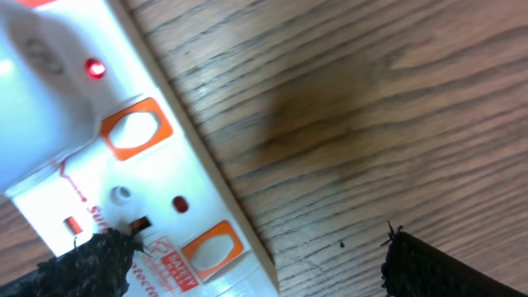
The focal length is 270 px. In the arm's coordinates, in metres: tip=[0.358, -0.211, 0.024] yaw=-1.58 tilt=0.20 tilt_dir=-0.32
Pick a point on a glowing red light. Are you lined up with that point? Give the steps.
Glowing red light: pixel (96, 69)
Spot straight below the gripper: (257, 205)
Gap right in the picture ≈ -0.054 m
Gap up in the picture ≈ 0.061 m
Picture right, in the arm's axes = (cos(yaw), sin(yaw)) = (cos(-1.58), sin(-1.58)) = (-0.009, -1.000)
Picture up, in the arm's axes = (-sin(yaw), cos(yaw)) = (1.000, -0.009)
Move = gap right × picture right + gap up × picture up = -0.054 × (-0.009, -1.000) + 0.061 × (1.000, -0.009) = (0.061, 0.053) m
Goal = tip + move = (0.358, -0.211) + (0.061, 0.053) = (0.419, -0.158) m
Length of the move = √(0.061² + 0.053²) = 0.081 m
Lined up (within 0.02 m)? 0.081 ≥ 0.02, so no
